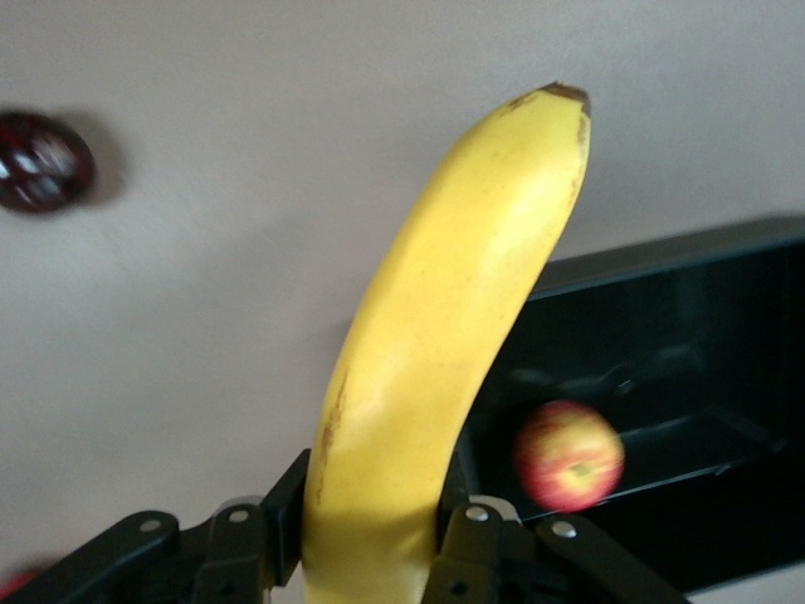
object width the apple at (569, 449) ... 7.7 cm
